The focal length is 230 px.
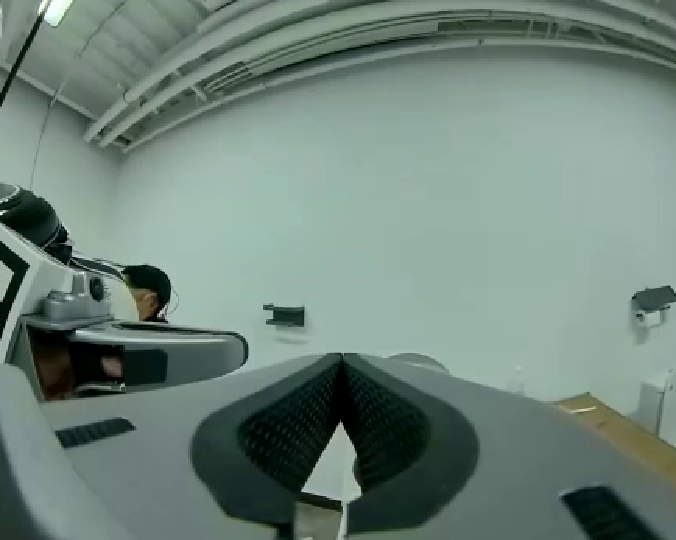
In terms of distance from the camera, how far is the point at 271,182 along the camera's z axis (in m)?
1.219

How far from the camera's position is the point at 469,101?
36.62 inches

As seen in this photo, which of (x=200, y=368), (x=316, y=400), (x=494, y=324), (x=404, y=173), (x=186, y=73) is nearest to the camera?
(x=316, y=400)

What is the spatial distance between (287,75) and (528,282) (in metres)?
1.762

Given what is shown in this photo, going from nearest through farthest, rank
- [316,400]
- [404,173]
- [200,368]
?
[316,400], [200,368], [404,173]

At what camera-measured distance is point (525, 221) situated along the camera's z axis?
83.0 cm

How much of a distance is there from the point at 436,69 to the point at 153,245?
7.314ft

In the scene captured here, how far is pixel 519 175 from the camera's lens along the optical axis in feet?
2.774

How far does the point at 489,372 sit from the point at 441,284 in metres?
0.424

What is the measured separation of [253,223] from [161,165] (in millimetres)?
1246

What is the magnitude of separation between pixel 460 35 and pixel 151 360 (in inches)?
70.32

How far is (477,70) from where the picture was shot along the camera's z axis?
92.1 centimetres

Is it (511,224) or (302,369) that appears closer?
(302,369)

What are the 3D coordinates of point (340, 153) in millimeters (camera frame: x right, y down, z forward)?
(9, -598, 1114)

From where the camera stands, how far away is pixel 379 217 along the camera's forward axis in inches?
40.46

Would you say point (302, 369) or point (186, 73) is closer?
point (302, 369)

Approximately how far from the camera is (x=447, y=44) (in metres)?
0.891

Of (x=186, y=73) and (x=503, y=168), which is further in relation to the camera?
(x=186, y=73)

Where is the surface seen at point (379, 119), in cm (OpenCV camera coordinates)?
(21.4, -78.8, 106.9)

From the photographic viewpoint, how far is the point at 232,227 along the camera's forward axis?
1.267 meters

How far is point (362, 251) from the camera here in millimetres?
1038

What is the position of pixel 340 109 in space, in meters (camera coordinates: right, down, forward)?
(0.008, -0.899, 1.141)

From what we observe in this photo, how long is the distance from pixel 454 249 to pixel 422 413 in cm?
97.6
